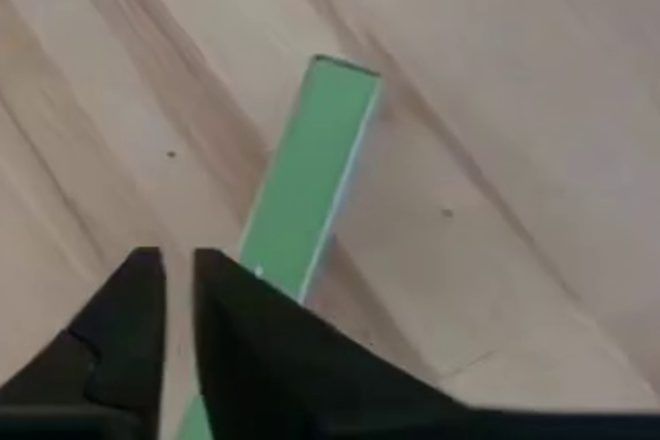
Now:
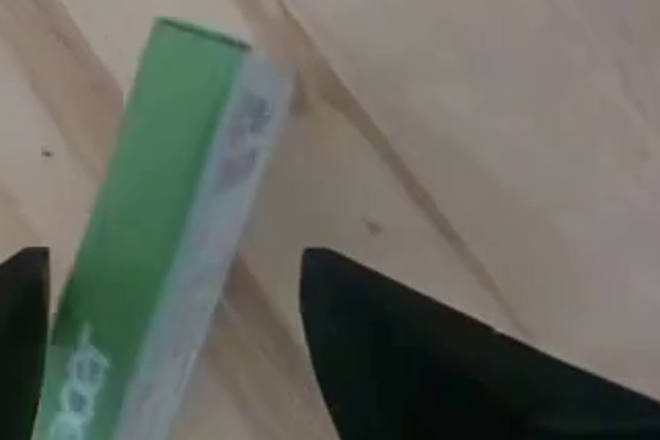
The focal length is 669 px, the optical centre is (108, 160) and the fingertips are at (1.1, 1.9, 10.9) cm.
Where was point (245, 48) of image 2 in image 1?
[377, 75]
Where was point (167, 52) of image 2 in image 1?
[322, 82]
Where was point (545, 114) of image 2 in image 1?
[585, 117]
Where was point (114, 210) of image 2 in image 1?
[269, 211]
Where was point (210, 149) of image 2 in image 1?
[349, 158]
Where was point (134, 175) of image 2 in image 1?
[289, 182]
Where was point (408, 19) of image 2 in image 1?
[472, 41]
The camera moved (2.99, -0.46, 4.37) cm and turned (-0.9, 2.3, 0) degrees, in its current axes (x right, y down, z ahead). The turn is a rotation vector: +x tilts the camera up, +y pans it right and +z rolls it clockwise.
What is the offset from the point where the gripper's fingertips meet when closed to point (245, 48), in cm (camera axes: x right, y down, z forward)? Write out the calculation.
In image 1: (377, 75)
Lens distortion: small
Without the rotation = (377, 75) rotated by (0.9, -2.3, 0) degrees = (347, 66)
Parallax in x = 347 - 245 = 102 px
Pixels from centre = 347 - 108 = 239 px
Depth = (focal length * move right - pixels from centre * move ahead) / parallax = (669 * 2.99 - 239 * 4.37) / 102 = (2000.31 - 1044.43) / 102 = 955.88 / 102 = 9.4 cm
Right of the camera = (x - centre x) * depth / focal length = (245 - 108) * 9.4 / 669 = 1.9 cm
Down from the camera = (y - centre y) * depth / focal length = (48 - 160) * 9.4 / 669 = -1.6 cm
Offset = (right, down, depth) - fingertips = (1.9, -1.6, 9.4) - (1.1, 1.9, 10.9) = (0.8, -3.5, -1.5) cm
Between the fingers? no
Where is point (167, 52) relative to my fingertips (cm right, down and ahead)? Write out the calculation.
In image 1: (322, 82)
Lens distortion: small
Without the rotation = (322, 82) rotated by (0.9, -2.3, 0) degrees = (293, 72)
Parallax in x = 293 - 167 = 126 px
Pixels from centre = 293 - 108 = 185 px
Depth = (focal length * move right - pixels from centre * move ahead) / parallax = (669 * 2.99 - 185 * 4.37) / 126 = (2000.31 - 808.45) / 126 = 1191.86 / 126 = 9.5 cm
Right of the camera = (x - centre x) * depth / focal length = (167 - 108) * 9.5 / 669 = 0.8 cm
Down from the camera = (y - centre y) * depth / focal length = (52 - 160) * 9.5 / 669 = -1.5 cm
Offset = (right, down, depth) - fingertips = (0.8, -1.5, 9.5) - (1.1, 1.9, 10.9) = (-0.3, -3.4, -1.4) cm
Between the fingers? no
